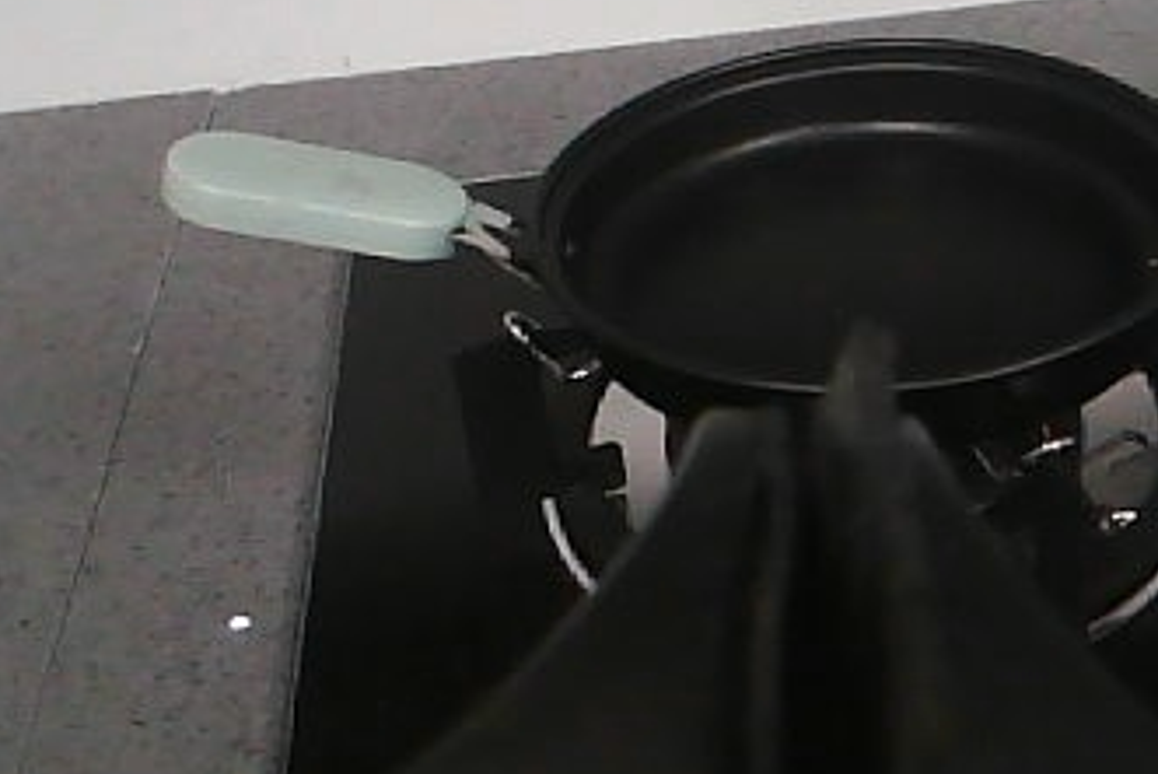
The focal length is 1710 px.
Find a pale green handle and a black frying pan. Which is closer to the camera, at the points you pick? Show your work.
Pale green handle: at (232, 180), depth ≈ 37.5 cm
Black frying pan: at (991, 204), depth ≈ 45.3 cm
Depths: 37.5 < 45.3
Closer: pale green handle
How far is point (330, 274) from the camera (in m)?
0.556
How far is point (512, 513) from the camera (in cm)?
45.1
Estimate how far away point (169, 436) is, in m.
0.489
